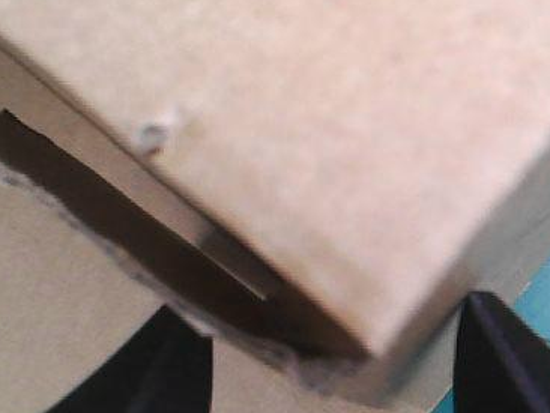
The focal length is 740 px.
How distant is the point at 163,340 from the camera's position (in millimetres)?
102

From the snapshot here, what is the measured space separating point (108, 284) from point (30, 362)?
0.130 feet

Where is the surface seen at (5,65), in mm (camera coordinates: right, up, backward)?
(-111, 59, -313)

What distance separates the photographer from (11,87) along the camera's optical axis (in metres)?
0.31

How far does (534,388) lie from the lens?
88 millimetres

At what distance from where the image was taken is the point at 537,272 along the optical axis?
246mm

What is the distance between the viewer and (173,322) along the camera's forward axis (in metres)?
0.11

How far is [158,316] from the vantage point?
11.1cm

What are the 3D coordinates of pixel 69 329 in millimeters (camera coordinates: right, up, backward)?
(-75, -45, -285)

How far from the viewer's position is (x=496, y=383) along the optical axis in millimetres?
96

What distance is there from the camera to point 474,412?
108mm

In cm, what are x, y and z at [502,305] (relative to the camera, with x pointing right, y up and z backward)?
(3.4, -1.5, -11.1)

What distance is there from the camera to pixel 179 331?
0.10 meters
